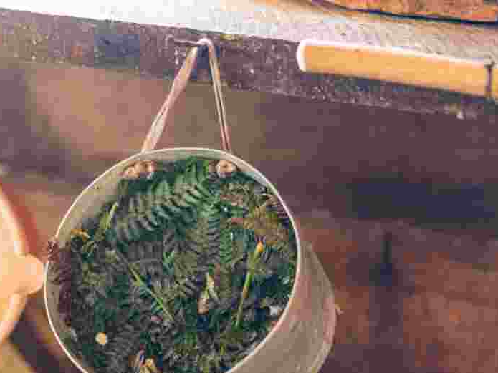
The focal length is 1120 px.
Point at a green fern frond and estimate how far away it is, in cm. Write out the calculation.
Location: (162, 204)
Endpoints: (112, 235), (208, 175)
Apparent span = √((208 − 112)² + (235 − 175)²) = 113 px
Real span ≈ 8.7 cm
Distance from the camera = focal length × real span / apparent span = 1120 × 8.7 / 113 = 86.2 cm
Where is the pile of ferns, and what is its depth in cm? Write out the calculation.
Location: (174, 276)
Endpoints: (73, 351), (278, 202)
Apparent span = √((278 − 73)² + (351 − 202)²) = 253 px
Real span ≈ 19.4 cm
Distance from the camera = focal length × real span / apparent span = 1120 × 19.4 / 253 = 85.9 cm
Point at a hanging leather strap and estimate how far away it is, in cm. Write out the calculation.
Location: (182, 86)
Endpoints: (150, 150), (216, 48)
Apparent span = √((216 − 150)² + (150 − 48)²) = 121 px
Real span ≈ 9.0 cm
Distance from the camera = focal length × real span / apparent span = 1120 × 9.0 / 121 = 83.3 cm
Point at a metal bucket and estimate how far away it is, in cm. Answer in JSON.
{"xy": [271, 356], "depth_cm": 79.6}
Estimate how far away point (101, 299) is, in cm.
87.0
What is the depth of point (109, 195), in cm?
87.0
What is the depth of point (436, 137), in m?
1.041
